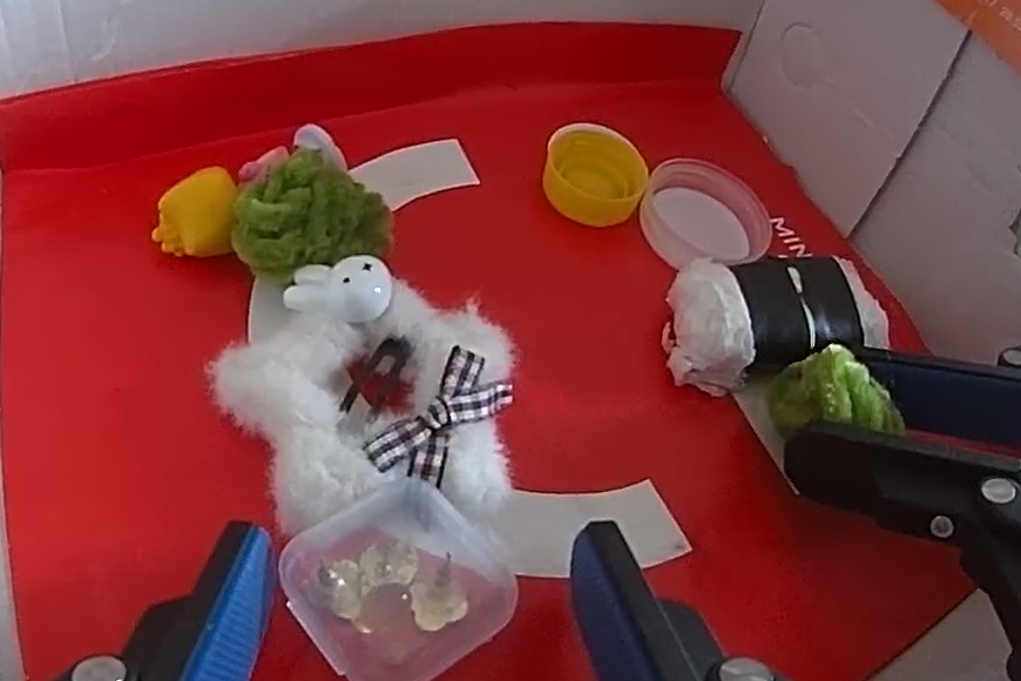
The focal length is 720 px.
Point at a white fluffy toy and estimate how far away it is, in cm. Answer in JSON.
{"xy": [285, 385], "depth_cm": 14.1}
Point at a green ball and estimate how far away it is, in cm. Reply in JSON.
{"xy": [304, 211], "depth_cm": 15.8}
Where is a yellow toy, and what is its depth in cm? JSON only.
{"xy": [200, 206], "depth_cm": 16.3}
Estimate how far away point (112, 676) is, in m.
0.07
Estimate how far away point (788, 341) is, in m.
0.16
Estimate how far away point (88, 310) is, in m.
0.16
